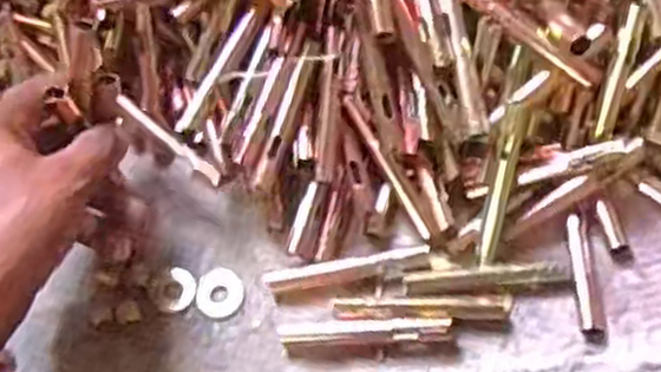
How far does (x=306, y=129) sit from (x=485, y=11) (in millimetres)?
111

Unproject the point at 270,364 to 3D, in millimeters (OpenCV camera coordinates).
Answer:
(-30, 90, 453)

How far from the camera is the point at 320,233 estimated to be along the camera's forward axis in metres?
0.473

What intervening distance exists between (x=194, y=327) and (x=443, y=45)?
0.635ft

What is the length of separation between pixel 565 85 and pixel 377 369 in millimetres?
173

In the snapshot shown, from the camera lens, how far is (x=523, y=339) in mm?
444

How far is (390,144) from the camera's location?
1.511 feet

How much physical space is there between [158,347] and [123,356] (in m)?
0.019

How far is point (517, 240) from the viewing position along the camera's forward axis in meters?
0.463

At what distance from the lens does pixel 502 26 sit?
447mm

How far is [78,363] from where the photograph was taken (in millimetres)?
467

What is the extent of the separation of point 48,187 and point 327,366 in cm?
16.0

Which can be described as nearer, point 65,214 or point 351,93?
point 65,214

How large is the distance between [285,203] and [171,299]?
7.8 centimetres

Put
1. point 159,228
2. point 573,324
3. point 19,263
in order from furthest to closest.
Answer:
point 159,228, point 573,324, point 19,263

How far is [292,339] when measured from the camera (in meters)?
0.455

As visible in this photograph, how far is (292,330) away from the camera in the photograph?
45.9cm

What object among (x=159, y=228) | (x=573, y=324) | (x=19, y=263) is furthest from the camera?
(x=159, y=228)

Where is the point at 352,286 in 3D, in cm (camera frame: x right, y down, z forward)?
(1.1, 5.2, 46.6)

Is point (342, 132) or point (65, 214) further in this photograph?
point (342, 132)

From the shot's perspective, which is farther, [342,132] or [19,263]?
[342,132]

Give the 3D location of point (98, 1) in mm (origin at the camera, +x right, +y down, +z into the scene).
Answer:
(-128, -102, 497)

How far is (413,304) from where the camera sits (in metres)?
0.444
